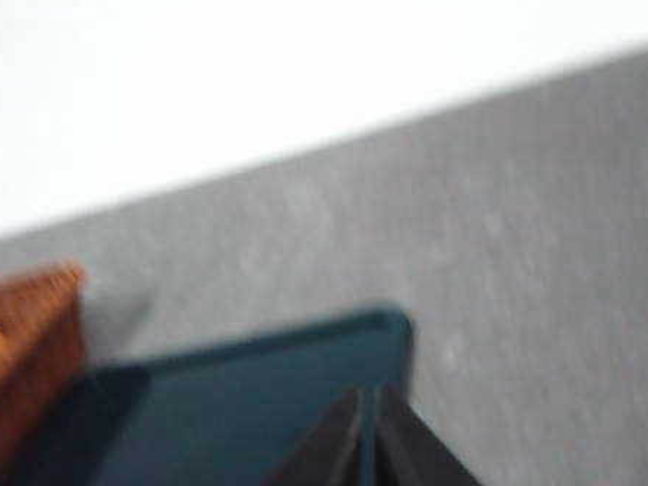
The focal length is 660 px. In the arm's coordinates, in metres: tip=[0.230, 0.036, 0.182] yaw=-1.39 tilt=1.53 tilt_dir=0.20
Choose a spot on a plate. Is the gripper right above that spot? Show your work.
Plate: pixel (178, 459)
Where the gripper would land: below the image
Offset right in the image ≈ -0.167 m
Offset up in the image ≈ 0.195 m
Image right, in the arm's axes = (cos(yaw), sin(yaw)) = (cos(-1.39), sin(-1.39)) = (0.180, -0.984)
Image up, in the arm's axes = (-sin(yaw), cos(yaw)) = (0.984, 0.180)
Move = offset right · image right + offset up · image up = -0.167 · (0.180, -0.984) + 0.195 · (0.984, 0.180) = (0.162, 0.199) m
Target = tip + move = (0.230, 0.036) + (0.162, 0.199) = (0.392, 0.235) m
Distance to move = √(0.162² + 0.199²) = 0.257 m
Lined up (within 0.02 m)? 0.257 ≥ 0.02, so no
